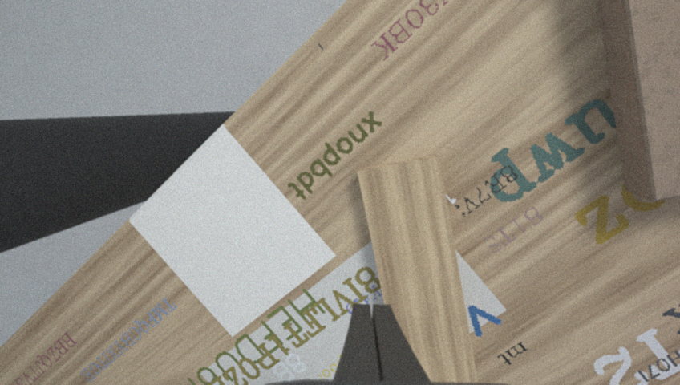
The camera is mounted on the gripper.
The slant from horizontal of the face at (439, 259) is 0 degrees.
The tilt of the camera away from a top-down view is 16 degrees.
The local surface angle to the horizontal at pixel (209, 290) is 0 degrees.
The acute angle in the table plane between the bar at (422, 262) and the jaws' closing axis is 76 degrees.
